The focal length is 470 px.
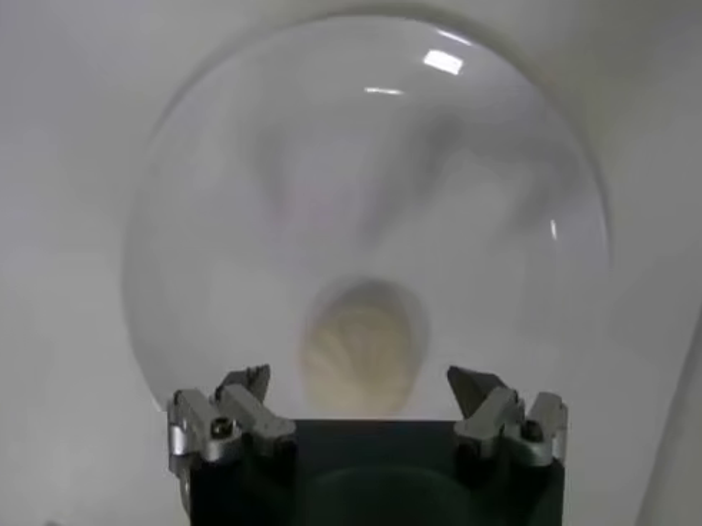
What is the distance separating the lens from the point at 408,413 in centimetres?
33.5

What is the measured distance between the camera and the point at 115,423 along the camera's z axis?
1.053 feet

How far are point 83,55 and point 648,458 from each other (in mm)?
491

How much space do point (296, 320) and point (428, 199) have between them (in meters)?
0.122

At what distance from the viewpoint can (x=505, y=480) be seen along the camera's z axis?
0.454 feet

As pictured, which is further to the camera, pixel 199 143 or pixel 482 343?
pixel 482 343

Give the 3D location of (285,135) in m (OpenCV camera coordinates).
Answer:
(-0.043, -0.083, 0.303)

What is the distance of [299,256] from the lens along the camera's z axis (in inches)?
12.46

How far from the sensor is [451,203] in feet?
1.048

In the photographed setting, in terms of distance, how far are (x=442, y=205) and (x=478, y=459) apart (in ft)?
0.657

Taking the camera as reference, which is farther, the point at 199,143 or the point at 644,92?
the point at 644,92

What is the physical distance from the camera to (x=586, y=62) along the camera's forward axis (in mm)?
324

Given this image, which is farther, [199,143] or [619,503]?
[619,503]

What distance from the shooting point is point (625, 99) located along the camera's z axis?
0.328m

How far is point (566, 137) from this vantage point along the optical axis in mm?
309

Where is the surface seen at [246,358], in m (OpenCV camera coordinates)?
(-0.072, 0.065, 0.320)

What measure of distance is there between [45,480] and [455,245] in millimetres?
332

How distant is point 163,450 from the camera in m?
0.326

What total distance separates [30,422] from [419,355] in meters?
0.275

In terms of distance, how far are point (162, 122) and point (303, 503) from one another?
26.5 cm

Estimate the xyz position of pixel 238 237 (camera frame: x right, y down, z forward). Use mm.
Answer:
(-75, -17, 309)
